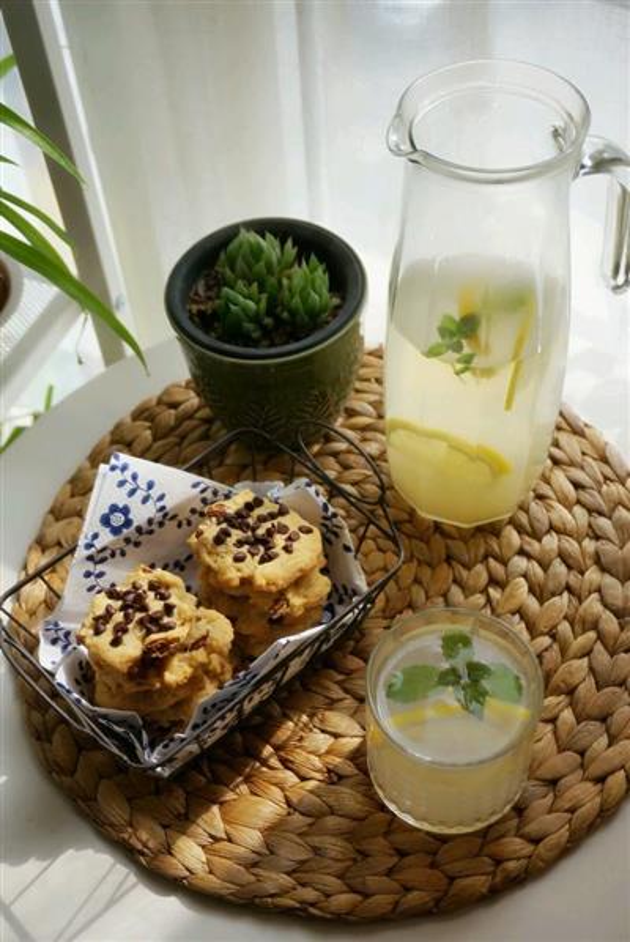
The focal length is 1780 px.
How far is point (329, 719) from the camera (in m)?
0.903
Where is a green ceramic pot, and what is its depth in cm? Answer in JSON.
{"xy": [274, 369], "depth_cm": 94.2}
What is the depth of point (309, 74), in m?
1.109
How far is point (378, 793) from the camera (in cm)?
87.1
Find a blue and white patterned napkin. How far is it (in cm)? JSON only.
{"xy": [159, 542], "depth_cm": 94.1}
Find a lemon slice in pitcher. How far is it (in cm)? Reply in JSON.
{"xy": [446, 449], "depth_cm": 92.9}
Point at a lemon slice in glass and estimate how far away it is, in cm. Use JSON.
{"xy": [455, 709], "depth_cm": 84.1}
